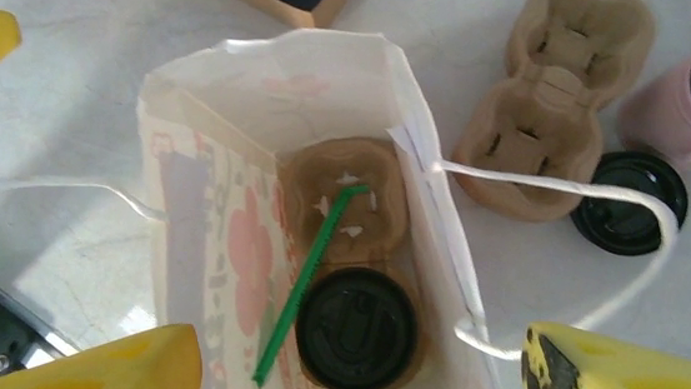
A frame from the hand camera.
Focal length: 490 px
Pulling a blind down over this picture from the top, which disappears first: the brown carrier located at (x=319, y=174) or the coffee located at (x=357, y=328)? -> The brown carrier.
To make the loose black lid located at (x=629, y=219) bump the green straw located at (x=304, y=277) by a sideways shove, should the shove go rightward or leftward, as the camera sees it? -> Leftward.
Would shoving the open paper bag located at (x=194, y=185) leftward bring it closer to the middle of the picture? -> No.
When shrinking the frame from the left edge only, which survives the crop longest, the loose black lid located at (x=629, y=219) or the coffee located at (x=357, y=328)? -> The loose black lid.
